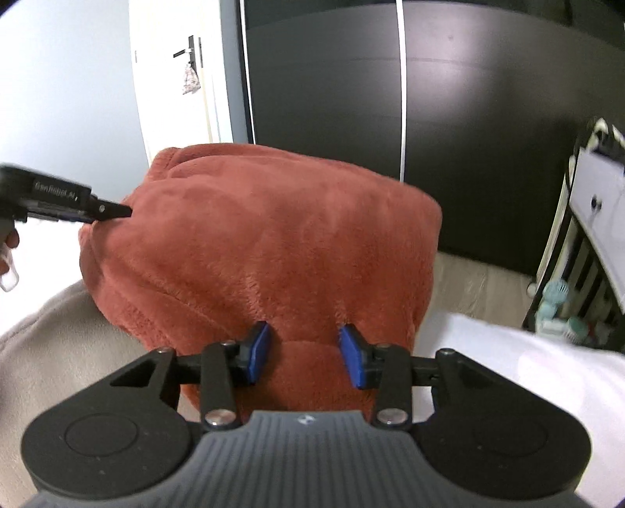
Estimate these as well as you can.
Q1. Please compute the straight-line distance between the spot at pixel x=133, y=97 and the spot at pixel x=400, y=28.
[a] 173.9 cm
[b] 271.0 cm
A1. a

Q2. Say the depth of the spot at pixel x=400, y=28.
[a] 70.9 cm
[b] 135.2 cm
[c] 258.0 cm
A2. a

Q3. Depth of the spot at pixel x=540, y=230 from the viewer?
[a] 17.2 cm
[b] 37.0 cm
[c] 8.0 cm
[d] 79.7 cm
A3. d

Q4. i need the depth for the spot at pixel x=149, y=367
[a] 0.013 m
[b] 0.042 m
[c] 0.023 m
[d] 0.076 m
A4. d

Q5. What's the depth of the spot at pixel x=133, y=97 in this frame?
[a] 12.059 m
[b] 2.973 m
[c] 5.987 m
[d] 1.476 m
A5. d

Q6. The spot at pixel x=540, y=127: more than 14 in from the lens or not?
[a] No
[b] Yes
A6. b

